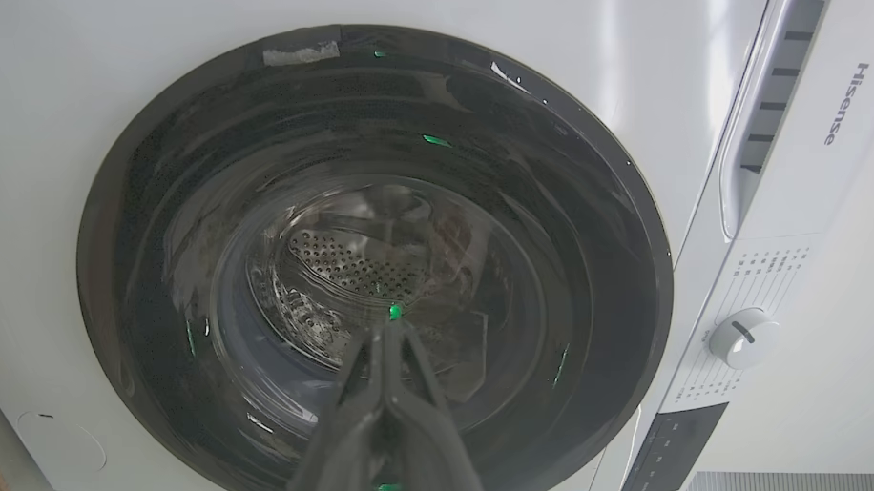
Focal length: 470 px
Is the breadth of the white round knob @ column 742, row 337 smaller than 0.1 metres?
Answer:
yes
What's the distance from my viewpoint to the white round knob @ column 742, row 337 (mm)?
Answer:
approximately 439 millimetres
